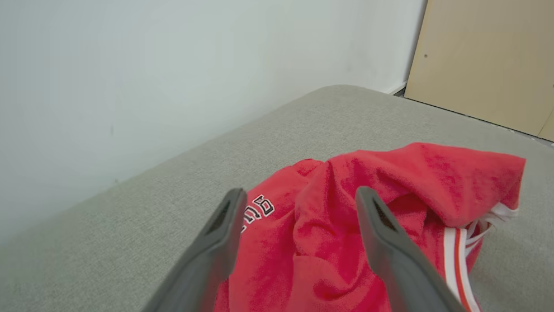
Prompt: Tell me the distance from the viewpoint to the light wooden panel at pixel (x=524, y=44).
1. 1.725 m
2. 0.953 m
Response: 2

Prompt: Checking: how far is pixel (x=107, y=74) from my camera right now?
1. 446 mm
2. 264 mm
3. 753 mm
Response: 1

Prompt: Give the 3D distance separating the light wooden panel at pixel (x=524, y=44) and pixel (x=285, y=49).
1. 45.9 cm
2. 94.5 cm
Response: 2

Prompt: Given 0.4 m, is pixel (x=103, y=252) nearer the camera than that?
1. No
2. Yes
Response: 2

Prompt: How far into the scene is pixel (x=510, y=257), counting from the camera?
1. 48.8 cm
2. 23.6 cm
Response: 2

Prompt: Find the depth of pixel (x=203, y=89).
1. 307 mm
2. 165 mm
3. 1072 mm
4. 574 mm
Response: 4

